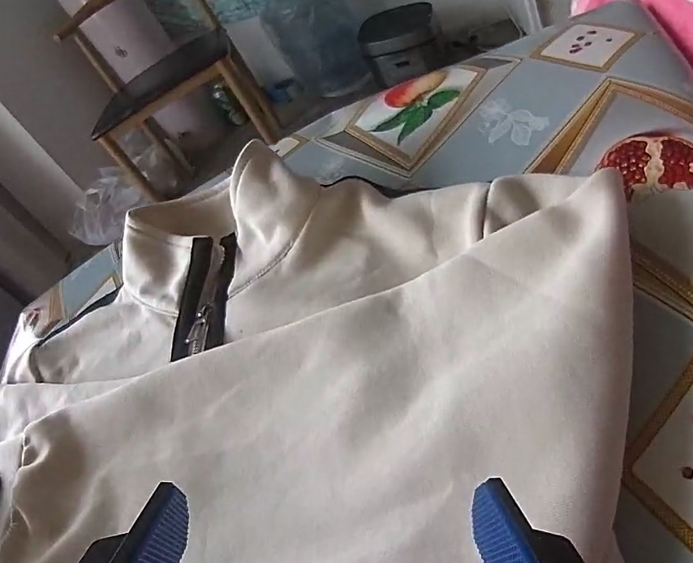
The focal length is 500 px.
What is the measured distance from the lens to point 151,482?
241mm

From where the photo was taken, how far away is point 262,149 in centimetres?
29.9

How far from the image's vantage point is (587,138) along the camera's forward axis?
25.7cm

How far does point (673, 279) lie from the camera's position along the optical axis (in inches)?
7.08

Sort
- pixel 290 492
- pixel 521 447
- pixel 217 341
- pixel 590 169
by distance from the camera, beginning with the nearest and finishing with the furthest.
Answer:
1. pixel 521 447
2. pixel 290 492
3. pixel 590 169
4. pixel 217 341

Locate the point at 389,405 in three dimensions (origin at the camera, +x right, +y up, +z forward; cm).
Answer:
(1.8, -5.0, 19.8)

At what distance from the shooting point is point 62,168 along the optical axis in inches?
55.52

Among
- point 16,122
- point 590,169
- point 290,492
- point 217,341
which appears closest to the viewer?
point 290,492

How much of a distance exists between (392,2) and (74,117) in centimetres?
112.2

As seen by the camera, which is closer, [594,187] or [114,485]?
[594,187]

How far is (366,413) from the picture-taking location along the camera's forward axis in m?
0.201

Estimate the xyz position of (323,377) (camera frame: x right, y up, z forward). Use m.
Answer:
(-0.010, -0.043, 0.223)

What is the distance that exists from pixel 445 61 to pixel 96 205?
114.9 cm

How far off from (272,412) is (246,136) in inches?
61.66

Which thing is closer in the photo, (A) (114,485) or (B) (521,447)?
(B) (521,447)

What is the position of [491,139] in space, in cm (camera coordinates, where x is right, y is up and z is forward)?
(9.2, 9.4, 30.4)

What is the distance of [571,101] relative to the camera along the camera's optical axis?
28.2cm

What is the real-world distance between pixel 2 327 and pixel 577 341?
1.555 m

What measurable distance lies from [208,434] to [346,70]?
1.516m

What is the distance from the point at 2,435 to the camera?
13.54 inches

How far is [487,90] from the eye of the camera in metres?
0.336

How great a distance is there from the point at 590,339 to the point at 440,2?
1.663 meters

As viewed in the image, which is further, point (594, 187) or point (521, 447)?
point (594, 187)
